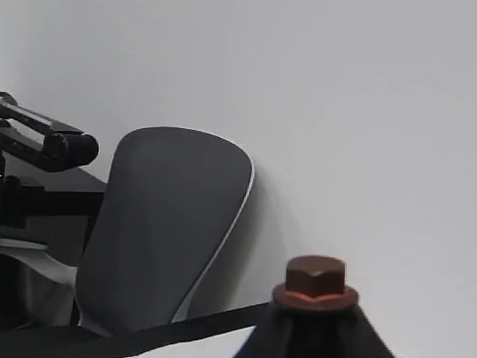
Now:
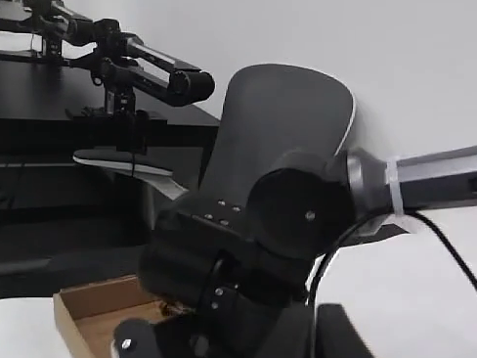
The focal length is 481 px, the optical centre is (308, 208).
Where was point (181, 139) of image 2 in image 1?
[60, 207]
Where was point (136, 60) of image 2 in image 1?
[8, 121]
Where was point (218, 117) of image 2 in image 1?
[105, 183]
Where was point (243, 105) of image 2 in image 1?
[133, 170]
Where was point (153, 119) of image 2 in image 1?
[26, 186]
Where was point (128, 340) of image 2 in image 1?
moved
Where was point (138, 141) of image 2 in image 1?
[6, 211]
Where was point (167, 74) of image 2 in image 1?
[42, 137]
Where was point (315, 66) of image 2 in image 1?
[211, 130]
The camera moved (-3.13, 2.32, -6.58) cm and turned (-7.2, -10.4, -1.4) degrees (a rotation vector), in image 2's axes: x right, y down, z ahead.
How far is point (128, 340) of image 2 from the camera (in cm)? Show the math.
In image 1: it moved, so can't triangulate
Depth by eye ~ 30.6 cm
